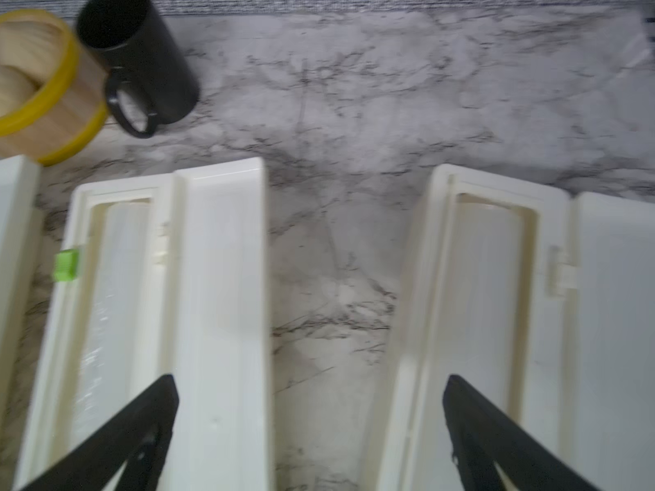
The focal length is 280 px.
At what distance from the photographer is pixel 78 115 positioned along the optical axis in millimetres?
304

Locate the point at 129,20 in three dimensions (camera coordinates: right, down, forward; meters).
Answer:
(-0.202, -0.213, 0.264)

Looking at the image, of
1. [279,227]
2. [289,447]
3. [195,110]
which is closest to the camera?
[289,447]

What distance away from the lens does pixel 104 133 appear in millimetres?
329

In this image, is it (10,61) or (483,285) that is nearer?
(483,285)

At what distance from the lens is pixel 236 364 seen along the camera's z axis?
0.175m

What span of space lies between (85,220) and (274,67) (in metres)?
0.269

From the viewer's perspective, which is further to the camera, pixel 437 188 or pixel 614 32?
pixel 614 32

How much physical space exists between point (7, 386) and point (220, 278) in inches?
10.07

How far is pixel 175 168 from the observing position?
0.310m

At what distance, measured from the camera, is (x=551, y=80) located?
0.325 m

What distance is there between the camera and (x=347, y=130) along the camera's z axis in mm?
316

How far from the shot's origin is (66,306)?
189 millimetres

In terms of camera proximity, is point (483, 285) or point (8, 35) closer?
point (483, 285)

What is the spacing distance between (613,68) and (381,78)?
258 millimetres

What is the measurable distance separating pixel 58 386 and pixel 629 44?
2.061 feet

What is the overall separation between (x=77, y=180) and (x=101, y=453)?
14.67 inches

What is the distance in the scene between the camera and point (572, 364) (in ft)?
0.536

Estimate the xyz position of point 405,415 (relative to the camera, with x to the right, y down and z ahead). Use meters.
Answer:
(0.046, 0.094, 0.168)

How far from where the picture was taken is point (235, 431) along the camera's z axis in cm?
16.4

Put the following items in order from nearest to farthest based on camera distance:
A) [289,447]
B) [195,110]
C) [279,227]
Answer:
[289,447], [279,227], [195,110]

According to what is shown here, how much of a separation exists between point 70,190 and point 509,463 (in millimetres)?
437

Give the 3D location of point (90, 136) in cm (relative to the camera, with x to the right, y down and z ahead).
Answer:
(-29.5, -12.6, 32.2)
